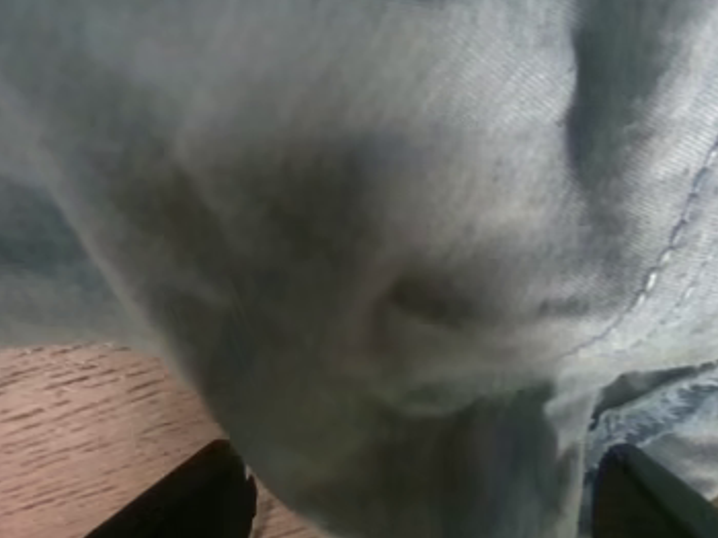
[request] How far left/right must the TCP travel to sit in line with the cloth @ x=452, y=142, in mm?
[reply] Right by 4 millimeters
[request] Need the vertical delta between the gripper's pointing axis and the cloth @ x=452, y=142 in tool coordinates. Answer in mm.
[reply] Up by 49 millimeters
